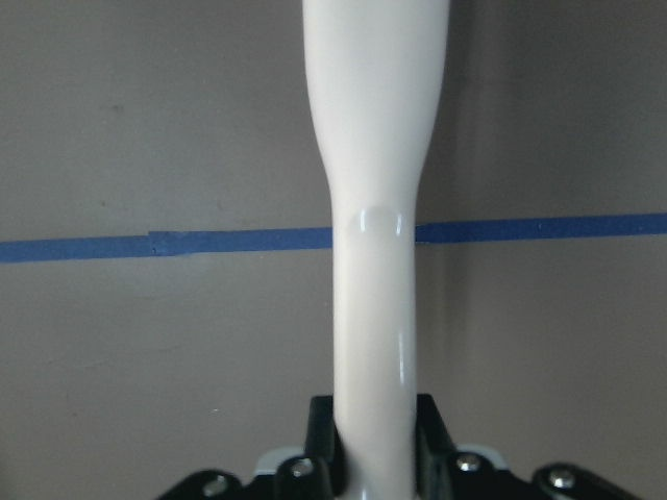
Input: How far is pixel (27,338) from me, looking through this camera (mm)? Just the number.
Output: 219
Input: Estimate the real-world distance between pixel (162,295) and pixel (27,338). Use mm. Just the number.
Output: 67
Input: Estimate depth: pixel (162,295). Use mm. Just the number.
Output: 215
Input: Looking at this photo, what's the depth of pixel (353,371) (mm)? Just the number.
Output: 135
